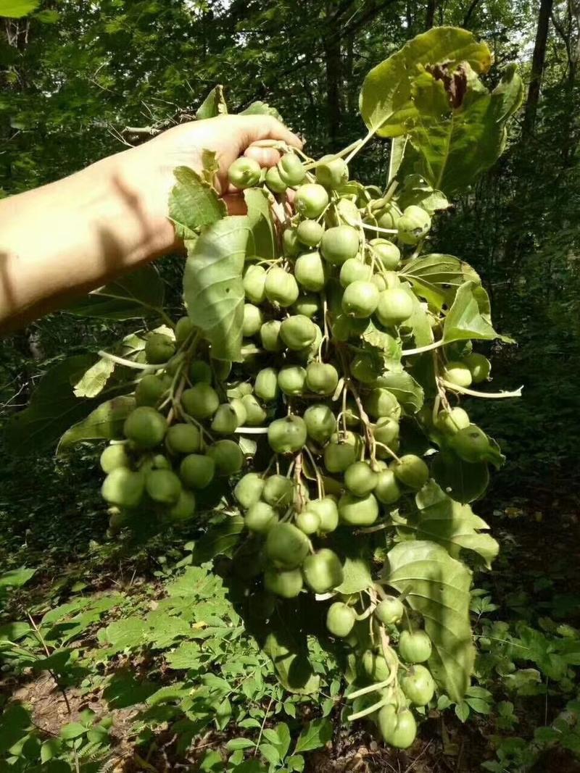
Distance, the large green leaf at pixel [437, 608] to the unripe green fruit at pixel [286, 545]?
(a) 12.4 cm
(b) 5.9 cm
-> (a)
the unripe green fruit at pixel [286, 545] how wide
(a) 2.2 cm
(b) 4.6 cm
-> (a)
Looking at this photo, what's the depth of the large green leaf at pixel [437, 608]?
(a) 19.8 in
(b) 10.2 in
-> (a)
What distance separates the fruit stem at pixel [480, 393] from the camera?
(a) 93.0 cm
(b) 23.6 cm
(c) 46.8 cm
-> (c)
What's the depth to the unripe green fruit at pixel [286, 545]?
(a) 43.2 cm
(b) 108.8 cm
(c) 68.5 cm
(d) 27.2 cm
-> (a)
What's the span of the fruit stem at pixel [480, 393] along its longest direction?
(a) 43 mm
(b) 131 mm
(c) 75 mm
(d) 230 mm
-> (a)
